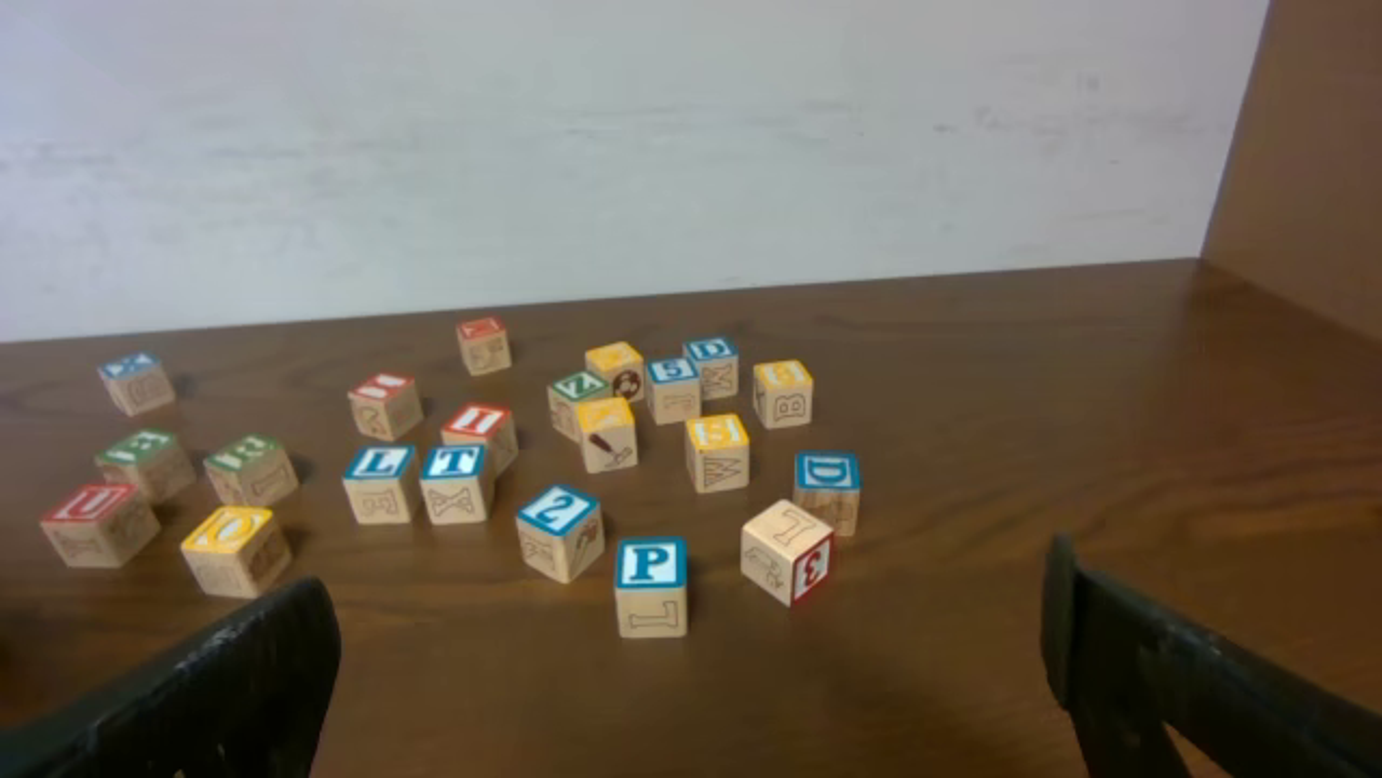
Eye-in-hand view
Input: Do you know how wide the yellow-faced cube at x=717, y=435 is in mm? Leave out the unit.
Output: 32
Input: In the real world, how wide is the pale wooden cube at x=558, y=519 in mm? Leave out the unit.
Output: 40
